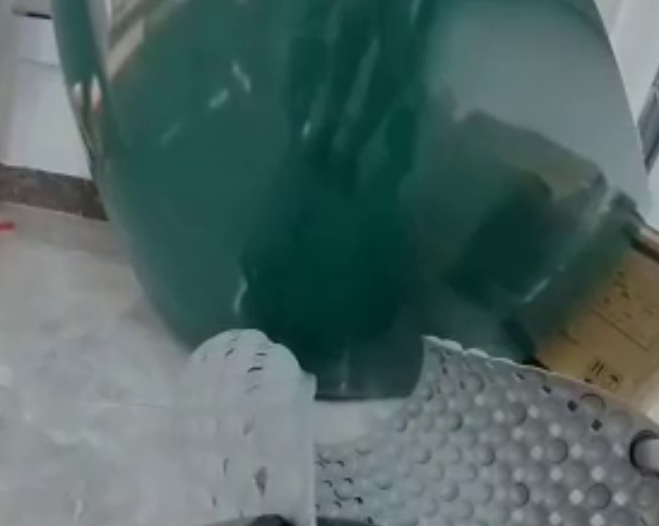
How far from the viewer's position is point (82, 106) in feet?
1.13

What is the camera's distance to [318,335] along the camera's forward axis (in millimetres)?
435

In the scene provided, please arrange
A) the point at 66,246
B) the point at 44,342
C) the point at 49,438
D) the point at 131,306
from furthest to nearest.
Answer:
the point at 66,246, the point at 131,306, the point at 44,342, the point at 49,438

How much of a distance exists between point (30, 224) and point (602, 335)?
4.558 feet

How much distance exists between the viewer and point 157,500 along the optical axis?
0.26 meters

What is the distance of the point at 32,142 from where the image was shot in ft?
2.25

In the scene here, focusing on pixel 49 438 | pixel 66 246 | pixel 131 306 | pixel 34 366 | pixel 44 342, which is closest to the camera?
pixel 49 438

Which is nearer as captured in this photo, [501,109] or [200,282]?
[501,109]

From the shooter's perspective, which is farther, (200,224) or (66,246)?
(66,246)

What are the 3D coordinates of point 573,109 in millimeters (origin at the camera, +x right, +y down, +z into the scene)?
(264, -175, 364)

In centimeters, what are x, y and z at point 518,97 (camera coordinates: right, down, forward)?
(18.0, -16.3, 33.2)

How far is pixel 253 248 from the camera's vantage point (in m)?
0.37

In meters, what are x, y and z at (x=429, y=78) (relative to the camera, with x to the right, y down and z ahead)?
(0.083, -0.154, 0.294)

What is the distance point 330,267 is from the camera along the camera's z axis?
0.39 m

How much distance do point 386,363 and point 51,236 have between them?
0.70m

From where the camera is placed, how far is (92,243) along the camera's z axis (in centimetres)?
68.0

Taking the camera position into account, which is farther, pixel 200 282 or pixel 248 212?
pixel 200 282

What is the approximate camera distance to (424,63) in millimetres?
285

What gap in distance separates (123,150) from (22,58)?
631 millimetres

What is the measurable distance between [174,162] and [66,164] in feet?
2.04

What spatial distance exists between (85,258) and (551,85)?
29.76 inches

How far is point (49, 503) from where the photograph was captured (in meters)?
0.20

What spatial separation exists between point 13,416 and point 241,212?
31.3 cm
